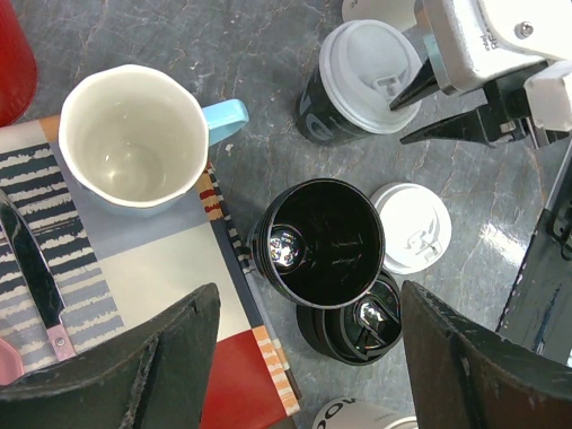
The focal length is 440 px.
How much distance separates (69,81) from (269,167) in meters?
0.173

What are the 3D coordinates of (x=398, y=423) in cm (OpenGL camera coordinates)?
(8.0, -14.8, -30.1)

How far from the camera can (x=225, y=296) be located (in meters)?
0.375

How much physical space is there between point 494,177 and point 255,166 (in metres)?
0.286

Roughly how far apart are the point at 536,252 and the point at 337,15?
35.3 centimetres

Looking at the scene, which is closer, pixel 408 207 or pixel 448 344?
pixel 448 344

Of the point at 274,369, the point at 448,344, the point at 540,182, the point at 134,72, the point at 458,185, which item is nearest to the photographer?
the point at 448,344

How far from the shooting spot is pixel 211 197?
37.4 centimetres

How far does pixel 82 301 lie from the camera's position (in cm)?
34.3

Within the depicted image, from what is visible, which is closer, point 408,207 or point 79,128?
point 79,128

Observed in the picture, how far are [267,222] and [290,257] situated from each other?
0.099m

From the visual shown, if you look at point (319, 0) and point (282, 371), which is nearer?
point (282, 371)

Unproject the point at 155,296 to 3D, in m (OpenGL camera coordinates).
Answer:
(-0.105, -0.066, -0.360)

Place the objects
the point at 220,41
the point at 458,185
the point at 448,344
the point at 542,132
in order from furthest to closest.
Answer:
1. the point at 458,185
2. the point at 220,41
3. the point at 542,132
4. the point at 448,344

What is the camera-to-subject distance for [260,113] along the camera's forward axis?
16.28 inches

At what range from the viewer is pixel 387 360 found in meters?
0.427

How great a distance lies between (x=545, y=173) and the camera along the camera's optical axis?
0.532 metres

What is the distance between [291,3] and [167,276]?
0.930ft

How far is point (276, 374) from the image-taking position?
37.8 cm

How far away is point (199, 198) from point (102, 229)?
0.079m

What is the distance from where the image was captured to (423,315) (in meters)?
0.112

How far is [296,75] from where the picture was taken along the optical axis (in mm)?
431

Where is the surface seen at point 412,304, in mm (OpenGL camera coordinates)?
(37, -26, -125)
